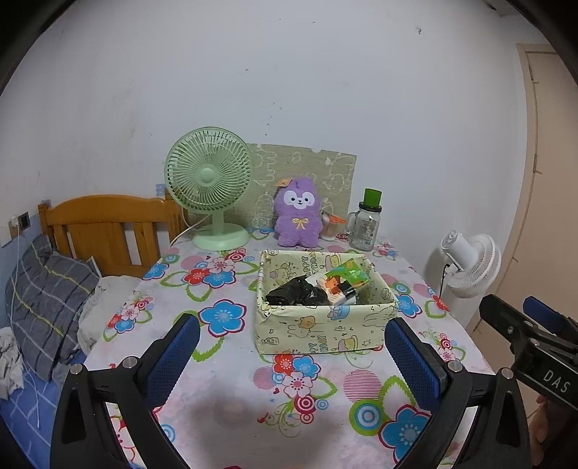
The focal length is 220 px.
Question: Depth reading at the point at (252,194)? (Unit: cm)
Answer: ~71 cm

Question: Tell me how far into the scene the point at (297,320) sits, measured from the camera. (Unit: cm)
Answer: ~26 cm

Question: does the point at (328,236) sit closer to the lens than the point at (225,304) does
Answer: No

Question: Need depth of the point at (473,194) from the camera. (Unit: cm)
Answer: ~74 cm

Question: If you stretched a string from the point at (400,150) straight to the point at (297,320), how long would it be? (Unit: cm)
Answer: ~71 cm

Question: How far is the point at (203,379) from where the picture was taken? (Unit: cm)
Answer: ~25 cm

